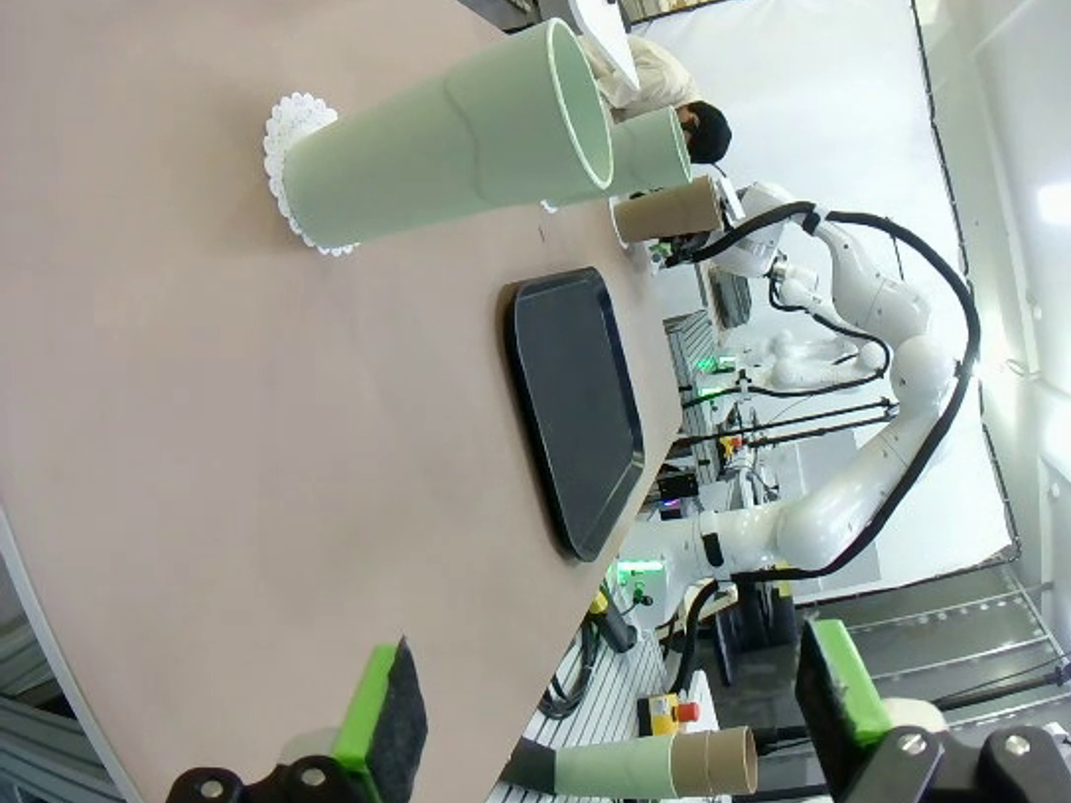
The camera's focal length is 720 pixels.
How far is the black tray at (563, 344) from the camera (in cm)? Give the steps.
Physical size: about 27.7 cm
Edge pixels: (547, 278), (609, 533)
Size in the image = sqrt((609 - 547)^2 + (533 - 278)^2) = 262 px
Distance from the camera = focal length * physical size / size in the image = 720 * 27.7 / 262 = 76.1 cm
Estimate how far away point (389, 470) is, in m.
0.391
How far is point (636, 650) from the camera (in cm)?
128.5
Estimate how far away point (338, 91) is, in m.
0.399
